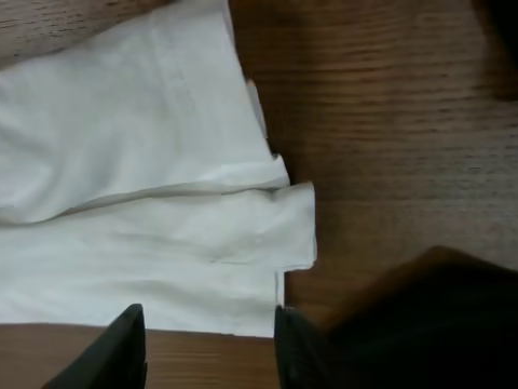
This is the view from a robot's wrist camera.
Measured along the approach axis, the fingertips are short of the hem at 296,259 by 67 mm.
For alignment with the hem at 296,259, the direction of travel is right.
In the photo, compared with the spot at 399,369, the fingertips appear higher.
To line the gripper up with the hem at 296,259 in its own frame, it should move 37 mm right and 27 mm down.
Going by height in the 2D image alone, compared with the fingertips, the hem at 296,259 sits higher.
